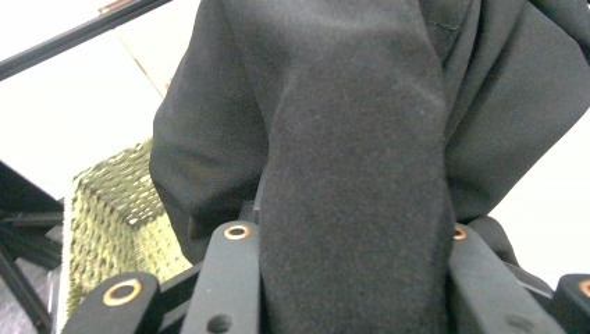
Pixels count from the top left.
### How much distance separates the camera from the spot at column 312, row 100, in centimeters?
6.5 centimeters

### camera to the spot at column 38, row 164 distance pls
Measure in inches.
48.9 inches

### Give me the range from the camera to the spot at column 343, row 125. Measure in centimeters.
6.3 centimeters

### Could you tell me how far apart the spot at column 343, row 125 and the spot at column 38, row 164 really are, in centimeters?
159.6 centimeters

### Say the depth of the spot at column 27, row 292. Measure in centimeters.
100.9 centimeters

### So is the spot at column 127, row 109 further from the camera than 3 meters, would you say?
no

